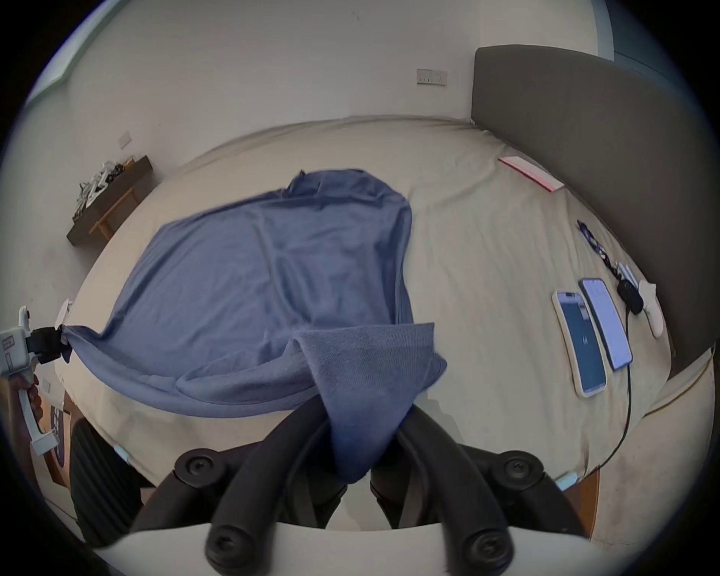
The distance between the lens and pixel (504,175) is 18.2 inches.
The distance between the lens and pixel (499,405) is 6.8 inches.
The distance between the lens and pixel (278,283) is 11.1 inches.
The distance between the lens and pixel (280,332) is 9.4 inches.
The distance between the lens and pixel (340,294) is 10.4 inches.
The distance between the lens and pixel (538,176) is 18.7 inches.
